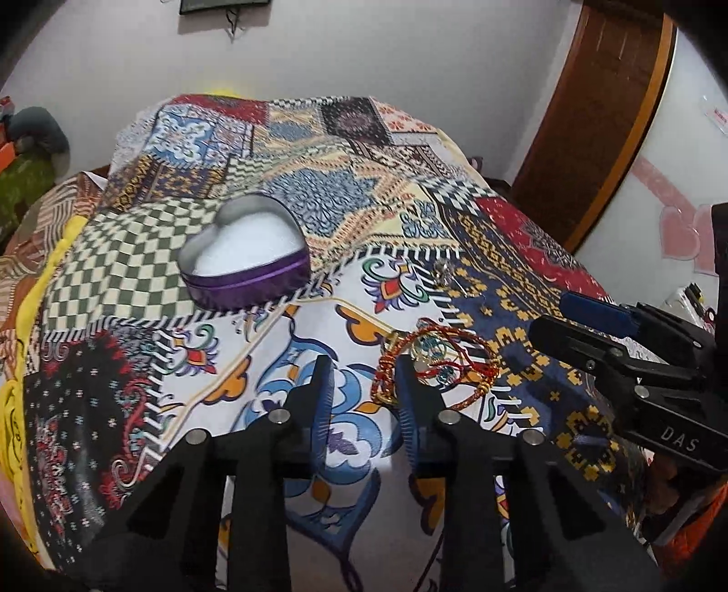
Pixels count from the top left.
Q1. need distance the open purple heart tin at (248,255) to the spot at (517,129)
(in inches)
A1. 86.5 inches

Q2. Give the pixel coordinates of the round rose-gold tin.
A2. no round rose-gold tin in this image

